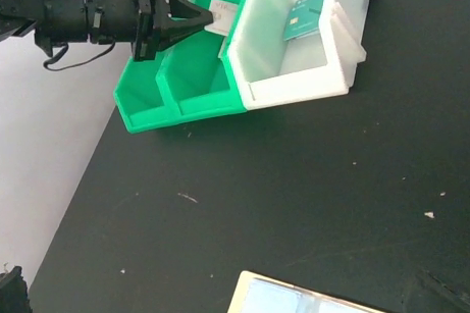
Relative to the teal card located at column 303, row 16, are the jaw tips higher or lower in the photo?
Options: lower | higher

lower

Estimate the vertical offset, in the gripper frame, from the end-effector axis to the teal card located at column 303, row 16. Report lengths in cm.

1.3 cm up

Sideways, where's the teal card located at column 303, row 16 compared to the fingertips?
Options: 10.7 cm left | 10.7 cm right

10.7 cm right

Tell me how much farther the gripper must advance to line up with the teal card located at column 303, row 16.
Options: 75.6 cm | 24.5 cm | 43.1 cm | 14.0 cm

43.1 cm

